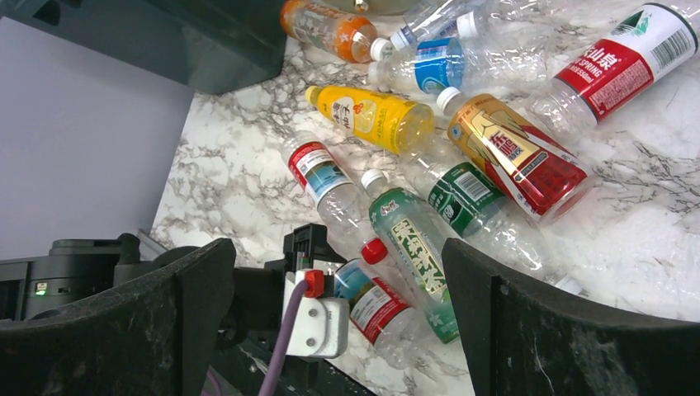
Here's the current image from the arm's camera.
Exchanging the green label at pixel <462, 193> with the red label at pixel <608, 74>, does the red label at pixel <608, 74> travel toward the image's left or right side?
left

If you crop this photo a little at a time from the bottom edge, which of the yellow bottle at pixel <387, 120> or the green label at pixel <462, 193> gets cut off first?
the green label

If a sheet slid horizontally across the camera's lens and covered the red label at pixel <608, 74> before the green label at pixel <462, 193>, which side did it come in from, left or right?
right

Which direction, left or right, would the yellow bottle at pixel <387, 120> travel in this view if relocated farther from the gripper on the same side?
right

